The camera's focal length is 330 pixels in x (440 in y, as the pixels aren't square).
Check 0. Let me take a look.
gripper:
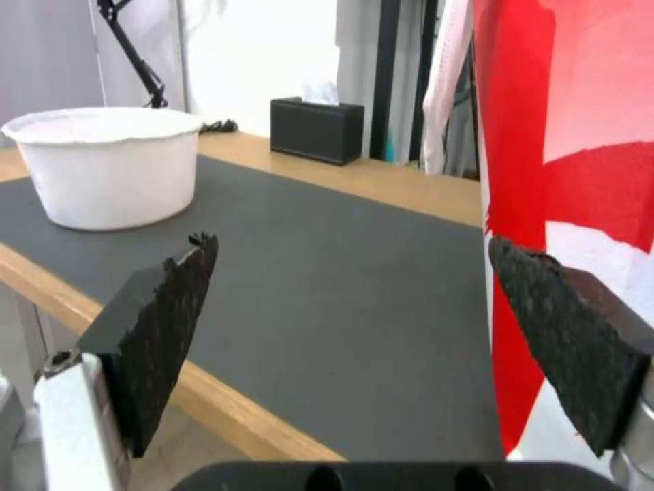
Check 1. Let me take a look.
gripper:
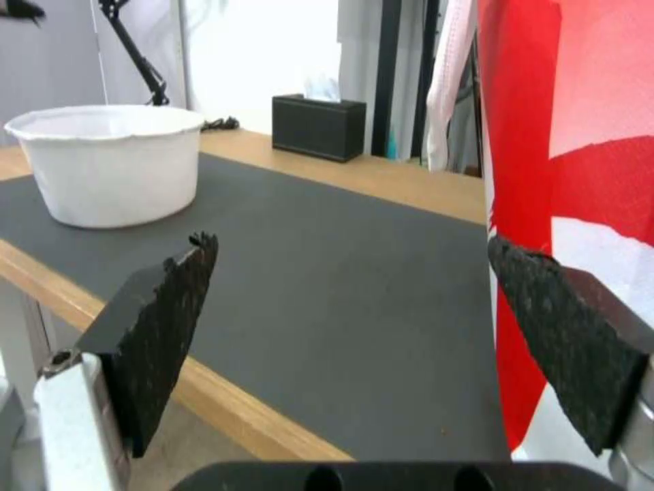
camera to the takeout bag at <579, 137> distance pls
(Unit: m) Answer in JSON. {"estimate_m": 0.146}
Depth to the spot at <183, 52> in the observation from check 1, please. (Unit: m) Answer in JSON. {"estimate_m": 1.038}
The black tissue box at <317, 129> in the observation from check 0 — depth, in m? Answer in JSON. {"estimate_m": 0.759}
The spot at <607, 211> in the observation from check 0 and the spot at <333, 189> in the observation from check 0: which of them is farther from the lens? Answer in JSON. {"estimate": "spot at <333, 189> in the observation from check 0"}
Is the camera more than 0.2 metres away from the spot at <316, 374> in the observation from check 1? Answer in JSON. {"estimate": true}
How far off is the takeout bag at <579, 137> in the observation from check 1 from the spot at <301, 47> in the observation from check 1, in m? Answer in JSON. {"estimate_m": 0.825}
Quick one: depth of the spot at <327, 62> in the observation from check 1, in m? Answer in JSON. {"estimate_m": 0.764}
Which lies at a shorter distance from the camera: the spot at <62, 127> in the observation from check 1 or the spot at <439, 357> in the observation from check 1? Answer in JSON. {"estimate": "spot at <439, 357> in the observation from check 1"}
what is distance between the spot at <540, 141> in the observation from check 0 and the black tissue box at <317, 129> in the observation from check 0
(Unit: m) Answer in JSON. {"estimate_m": 0.630}
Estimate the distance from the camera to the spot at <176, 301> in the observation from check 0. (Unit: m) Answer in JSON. {"estimate_m": 0.096}
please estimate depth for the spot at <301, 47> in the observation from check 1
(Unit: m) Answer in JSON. {"estimate_m": 0.868}
